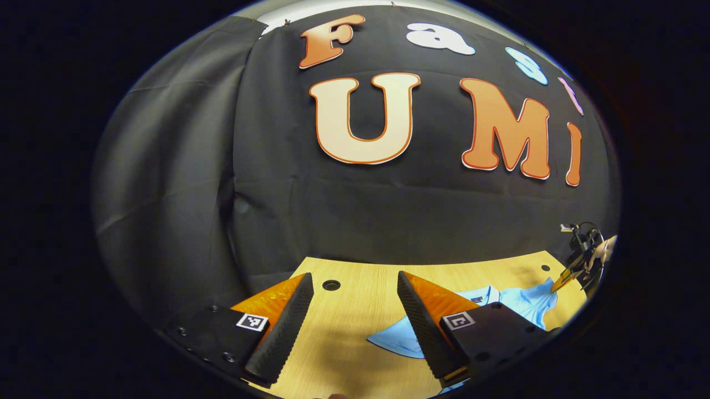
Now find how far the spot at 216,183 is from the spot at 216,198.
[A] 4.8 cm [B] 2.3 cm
A
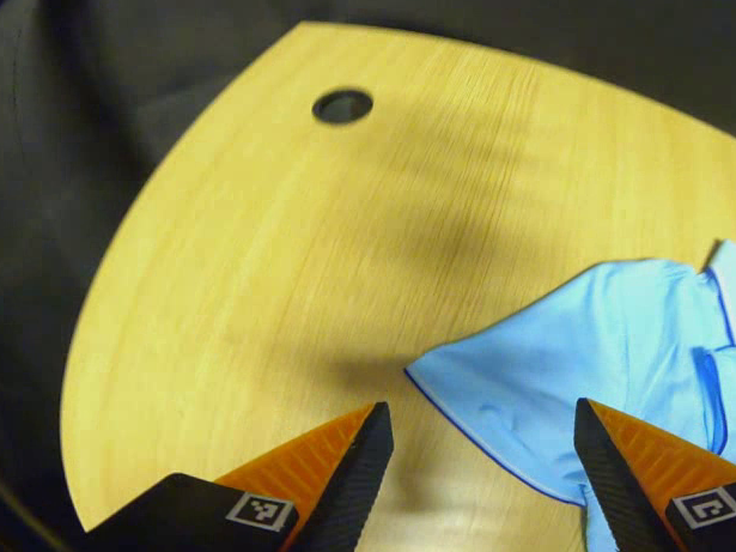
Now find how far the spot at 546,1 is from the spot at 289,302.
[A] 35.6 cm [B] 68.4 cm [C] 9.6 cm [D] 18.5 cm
A
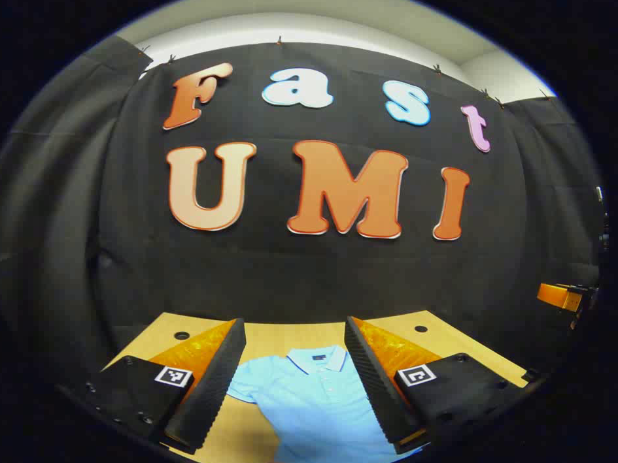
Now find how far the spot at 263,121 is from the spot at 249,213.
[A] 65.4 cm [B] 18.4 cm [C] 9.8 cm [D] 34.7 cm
D
